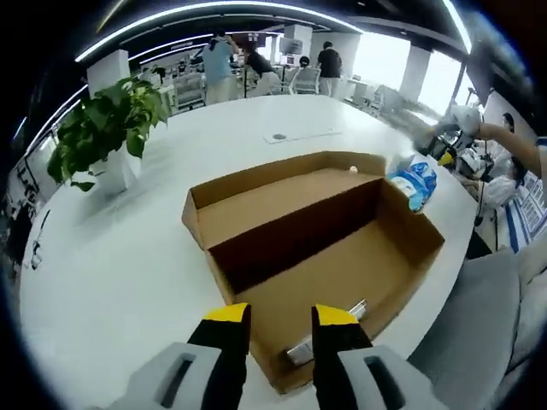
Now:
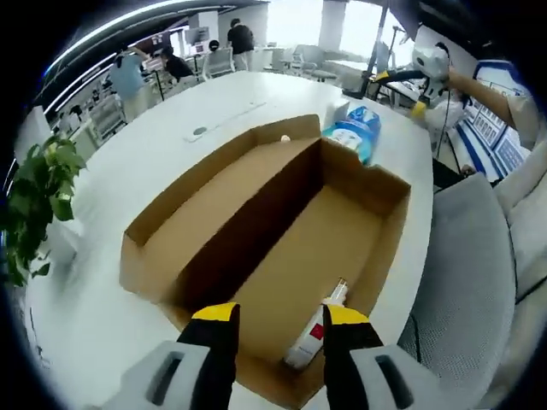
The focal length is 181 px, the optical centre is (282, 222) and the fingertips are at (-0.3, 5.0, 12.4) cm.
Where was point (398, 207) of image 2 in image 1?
[428, 256]
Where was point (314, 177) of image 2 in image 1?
[368, 209]
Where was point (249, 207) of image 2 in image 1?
[302, 214]
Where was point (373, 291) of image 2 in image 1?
[383, 320]
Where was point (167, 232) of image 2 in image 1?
[225, 207]
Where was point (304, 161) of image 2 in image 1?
[364, 193]
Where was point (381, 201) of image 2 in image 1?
[416, 247]
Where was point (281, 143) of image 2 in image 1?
[349, 172]
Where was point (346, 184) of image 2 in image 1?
[392, 223]
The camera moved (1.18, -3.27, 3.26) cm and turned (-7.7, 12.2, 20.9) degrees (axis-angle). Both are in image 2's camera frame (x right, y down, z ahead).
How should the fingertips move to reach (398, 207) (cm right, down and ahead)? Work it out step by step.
In image 1: (428, 256)
Lens distortion: too large to triangulate
Depth: about 22.2 cm
Right of the camera: about 16.9 cm
Down from the camera: about -2.2 cm
From the fingertips = (right, down, depth) - fingertips = (16.9, -2.2, 22.2) - (-0.3, 5.0, 12.4) = (17.2, -7.2, 9.8) cm
Would closing now pinch that exact spot? no
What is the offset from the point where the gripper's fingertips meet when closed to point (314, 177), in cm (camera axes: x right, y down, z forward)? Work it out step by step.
In image 1: (368, 209)
Lens distortion: too large to triangulate
Depth: about 28.6 cm
Right of the camera: about 5.4 cm
Down from the camera: about -7.4 cm
From the fingertips = (right, down, depth) - fingertips = (5.4, -7.4, 28.6) - (-0.3, 5.0, 12.4) = (5.7, -12.4, 16.2) cm
Would closing now pinch that exact spot? no
